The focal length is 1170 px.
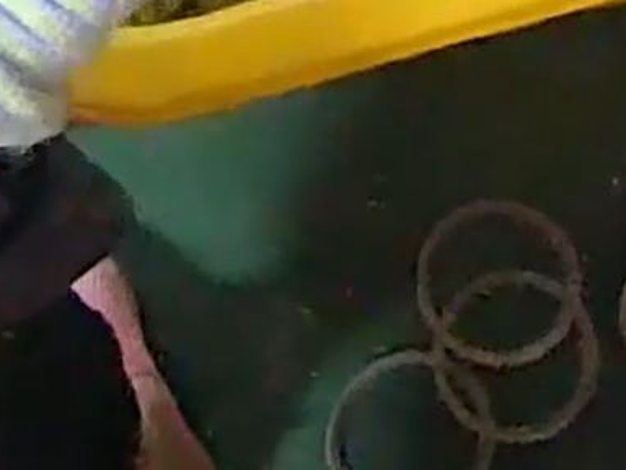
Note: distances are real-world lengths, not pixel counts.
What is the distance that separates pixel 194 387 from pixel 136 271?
86 millimetres

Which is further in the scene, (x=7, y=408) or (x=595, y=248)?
(x=595, y=248)

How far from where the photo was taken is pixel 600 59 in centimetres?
78.1

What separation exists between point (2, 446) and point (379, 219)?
1.091 feet

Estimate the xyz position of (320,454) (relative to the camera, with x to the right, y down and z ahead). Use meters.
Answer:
(0.005, 0.147, 0.796)

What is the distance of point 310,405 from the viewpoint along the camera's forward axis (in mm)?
799

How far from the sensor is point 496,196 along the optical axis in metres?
0.798

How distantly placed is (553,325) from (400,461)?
0.140 meters

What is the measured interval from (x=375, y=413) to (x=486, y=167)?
0.603 ft

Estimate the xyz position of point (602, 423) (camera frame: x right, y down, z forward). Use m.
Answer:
(0.198, 0.130, 0.791)

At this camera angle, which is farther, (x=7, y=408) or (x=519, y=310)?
(x=519, y=310)

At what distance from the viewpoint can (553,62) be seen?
0.785 metres

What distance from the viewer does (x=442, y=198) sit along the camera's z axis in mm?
797

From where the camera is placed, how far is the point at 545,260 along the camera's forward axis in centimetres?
80.2

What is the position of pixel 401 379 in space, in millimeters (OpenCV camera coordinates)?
(61, 98, 799)

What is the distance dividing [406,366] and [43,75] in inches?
22.44

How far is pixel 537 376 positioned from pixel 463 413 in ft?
0.189

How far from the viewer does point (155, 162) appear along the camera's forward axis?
768mm

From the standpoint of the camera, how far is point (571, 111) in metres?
0.789

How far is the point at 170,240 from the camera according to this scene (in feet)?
2.556

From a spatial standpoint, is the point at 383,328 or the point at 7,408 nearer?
the point at 7,408
